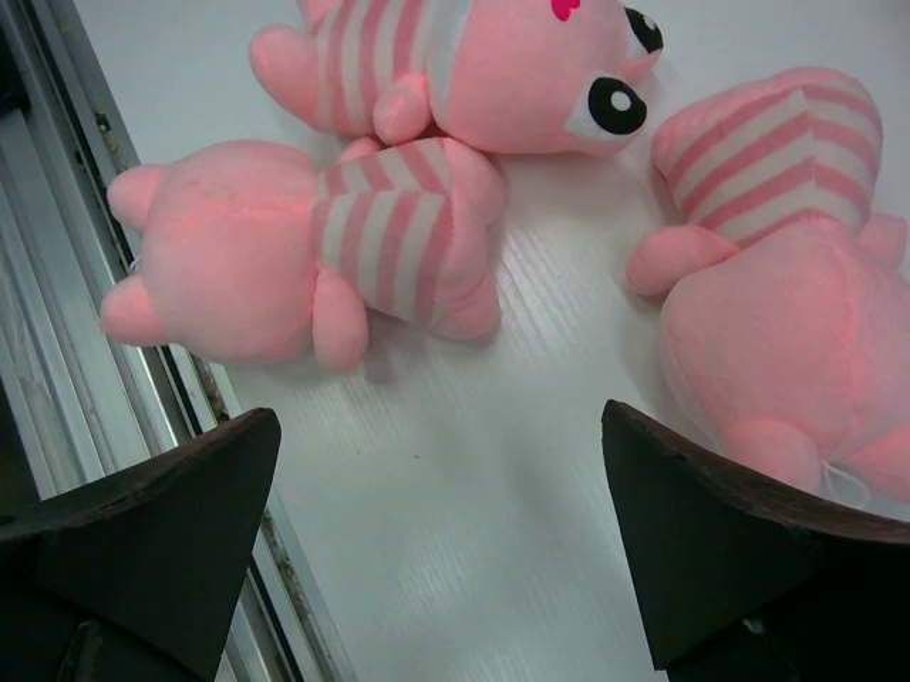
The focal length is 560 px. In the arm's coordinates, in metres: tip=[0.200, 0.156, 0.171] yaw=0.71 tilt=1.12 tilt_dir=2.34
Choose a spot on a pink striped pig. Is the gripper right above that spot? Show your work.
Pink striped pig: at (516, 77)
Going straight down, the gripper lands at: (484, 449)
Error right in the image ≈ 0.025 m
Error up in the image ≈ 0.153 m
Image right, in the arm's axes = (cos(yaw), sin(yaw)) = (cos(0.71), sin(0.71)) = (0.758, 0.652)
Image up, in the arm's axes = (-sin(yaw), cos(yaw)) = (-0.652, 0.758)
Move = error right × image right + error up × image up = 0.025 × (0.758, 0.652) + 0.153 × (-0.652, 0.758) = (-0.081, 0.132) m
Goal = tip + move = (0.200, 0.156) + (-0.081, 0.132) = (0.119, 0.288) m
Distance to move = √((-0.081)² + 0.132²) = 0.155 m
Lined up (within 0.02 m)? 0.155 ≥ 0.02, so no
